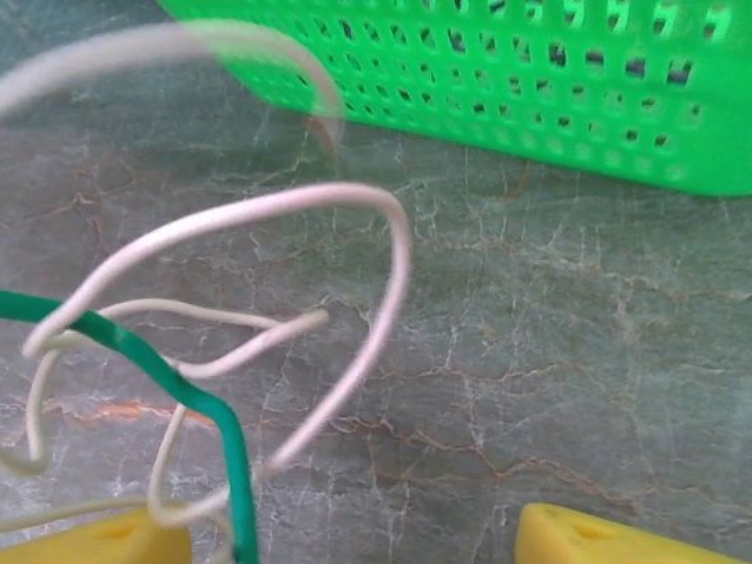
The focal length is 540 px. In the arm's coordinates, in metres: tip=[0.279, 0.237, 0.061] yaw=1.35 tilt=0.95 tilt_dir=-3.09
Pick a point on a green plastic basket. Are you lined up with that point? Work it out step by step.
Green plastic basket: pixel (665, 93)
Going straight down, the gripper lands at: (419, 546)
Error right in the picture ≈ 0.065 m
Error up in the picture ≈ 0.075 m
Picture right, in the arm's axes = (cos(yaw), sin(yaw)) = (cos(1.35), sin(1.35)) = (0.219, 0.976)
Picture up, in the arm's axes = (-sin(yaw), cos(yaw)) = (-0.976, 0.219)
Move = error right · picture right + error up · picture up = 0.065 · (0.219, 0.976) + 0.075 · (-0.976, 0.219) = (-0.059, 0.080) m
New position = tip + move = (0.279, 0.237) + (-0.059, 0.080) = (0.220, 0.317) m
Distance to move = √((-0.059)² + 0.080²) = 0.099 m
Lined up (within 0.02 m)? 0.099 ≥ 0.02, so no
